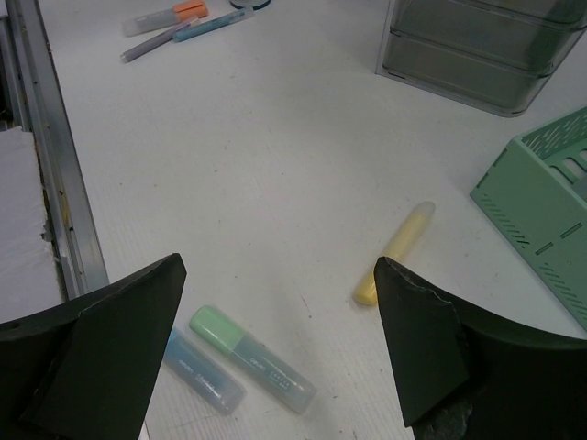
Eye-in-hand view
Operator: To close the gap between the yellow highlighter seen at 418,219 and the green highlighter seen at 276,376 by moving only the yellow highlighter seen at 418,219, which way should the arm slide it in the image, left or right?
[a] left [b] right
Robot: a
Operator: Left or right: which direction should I push the yellow highlighter seen at 418,219 to close its gap with the photo's centre line?
[a] left [b] right
Robot: a
Operator: Moving your eyes downward from the top of the picture, which do you hit first: the green highlighter seen at 276,376 or the yellow highlighter seen at 418,219?
[a] the green highlighter [b] the yellow highlighter
Robot: b
Operator: Scanning this photo from top to bottom, which do you reach first, the yellow highlighter seen at 418,219 or the lid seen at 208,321?
[a] the lid [b] the yellow highlighter
Robot: b
Operator: From the camera's perspective, if the gripper moves sideways to knock the lid aside, is the gripper side closest to the lid its left or right?
[a] left [b] right
Robot: a
Operator: Which edge of the lid, right or left as the camera sees it, should a person grab to hold it at the end farthest from the gripper?
[a] left [b] right
Robot: a
